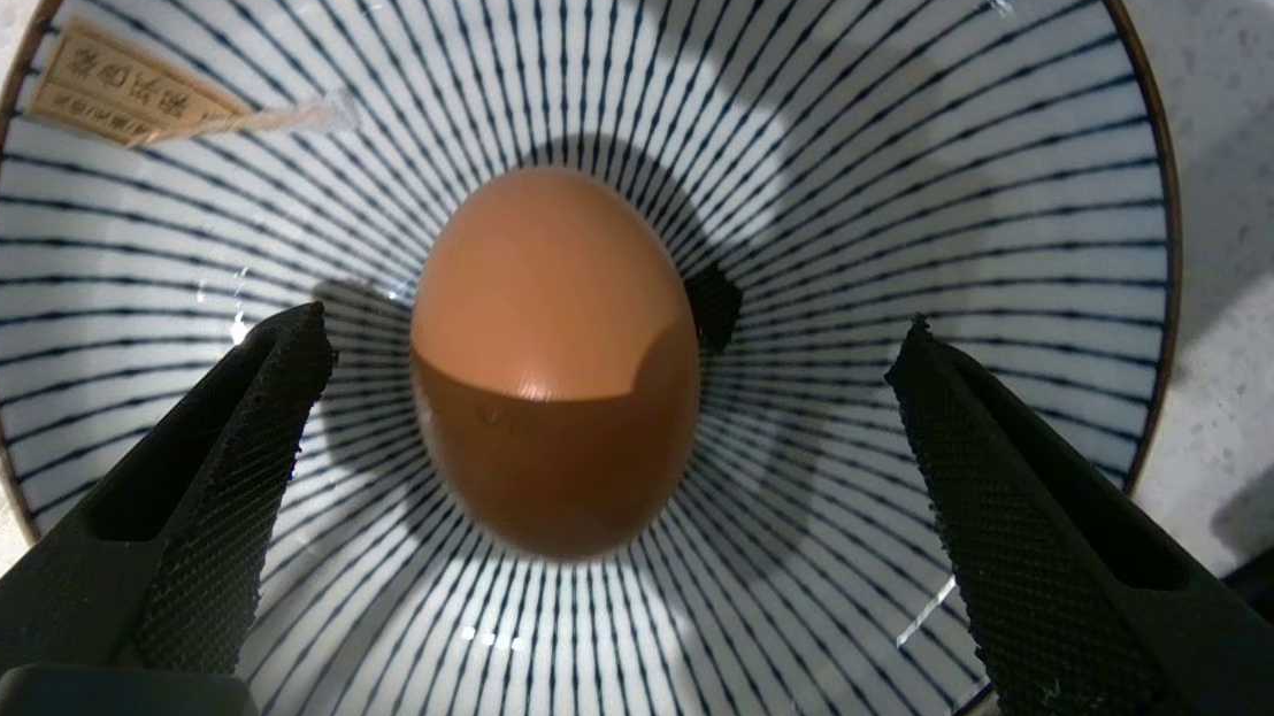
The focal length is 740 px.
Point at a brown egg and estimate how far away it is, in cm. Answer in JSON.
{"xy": [555, 363], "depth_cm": 9.3}
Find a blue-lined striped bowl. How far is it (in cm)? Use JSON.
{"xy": [877, 136], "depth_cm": 11.8}
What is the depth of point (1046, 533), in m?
0.084
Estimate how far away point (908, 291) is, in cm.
12.7
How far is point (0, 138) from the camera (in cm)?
10.0
